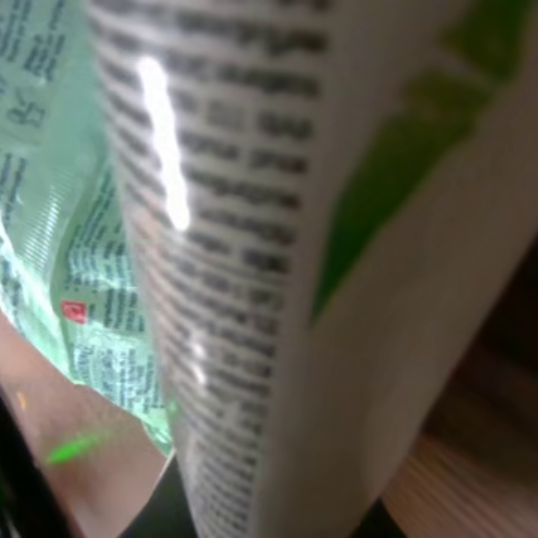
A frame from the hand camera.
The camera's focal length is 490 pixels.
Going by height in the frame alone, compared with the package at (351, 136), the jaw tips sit lower.
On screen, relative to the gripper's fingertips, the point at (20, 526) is lower.
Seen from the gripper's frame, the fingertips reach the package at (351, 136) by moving 0.008 m to the right, 0.064 m up and 0.029 m back.
